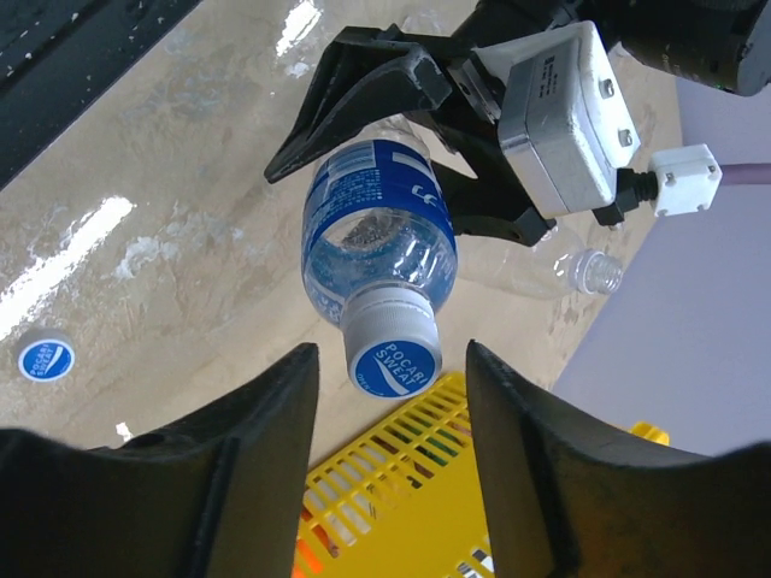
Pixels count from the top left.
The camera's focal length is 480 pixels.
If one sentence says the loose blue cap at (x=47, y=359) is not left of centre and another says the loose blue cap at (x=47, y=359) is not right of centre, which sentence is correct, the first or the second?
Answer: the second
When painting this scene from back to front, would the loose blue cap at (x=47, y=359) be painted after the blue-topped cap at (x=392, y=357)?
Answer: no
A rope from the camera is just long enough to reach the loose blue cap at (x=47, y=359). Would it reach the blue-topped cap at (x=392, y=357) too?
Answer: yes
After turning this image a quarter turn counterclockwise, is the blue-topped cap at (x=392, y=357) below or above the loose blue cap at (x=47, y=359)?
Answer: above
